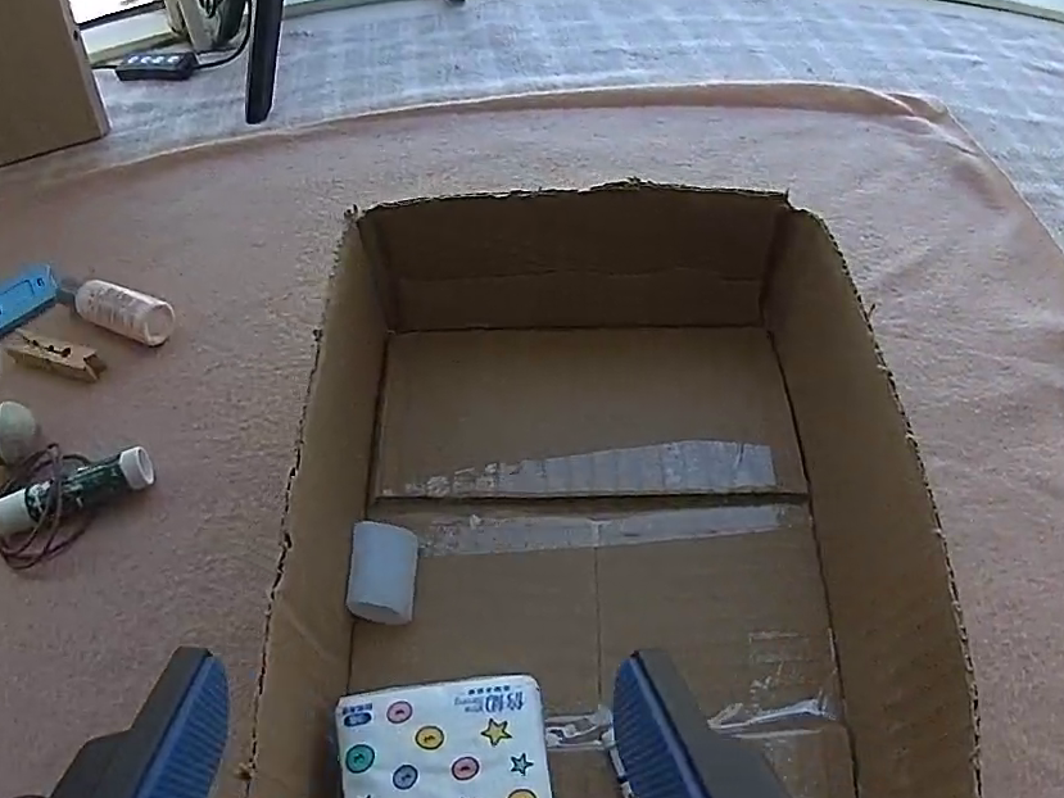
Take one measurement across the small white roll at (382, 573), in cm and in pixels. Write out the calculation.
Actual size ≈ 3.2 cm
Opposite edges: (377, 624), (387, 524)
Size in pixels = √((387 - 377)² + (624 - 524)²) = 100 px
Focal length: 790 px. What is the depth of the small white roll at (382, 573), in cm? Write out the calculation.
Distance from the camera = focal length × actual size / size in pixels = 790 × 3.2 / 100 = 25.3 cm
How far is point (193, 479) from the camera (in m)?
0.300
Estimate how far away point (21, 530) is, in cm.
29.0
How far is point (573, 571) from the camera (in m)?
0.253
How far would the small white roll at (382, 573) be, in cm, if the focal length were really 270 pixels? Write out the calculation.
Distance from the camera = focal length × actual size / size in pixels = 270 × 3.2 / 100 = 8.6 cm
